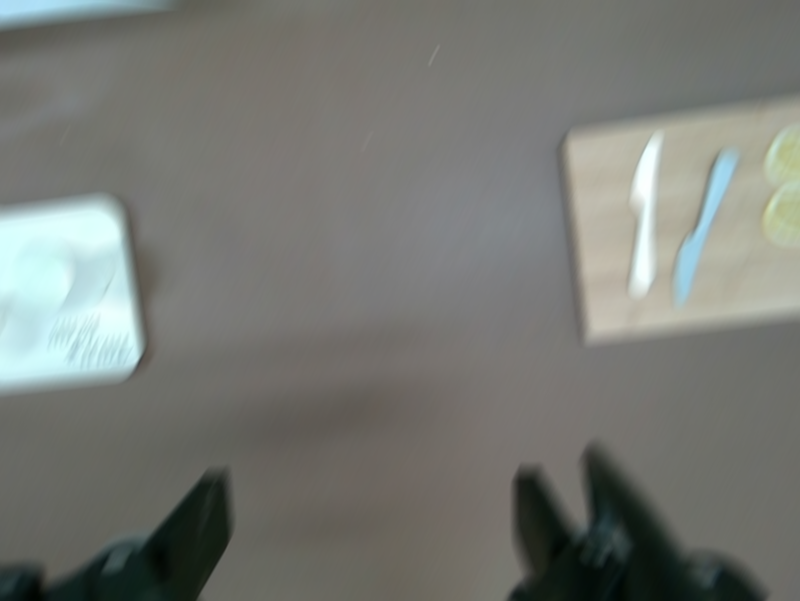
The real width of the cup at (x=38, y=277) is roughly 68 mm.
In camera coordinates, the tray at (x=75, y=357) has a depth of 623 mm.
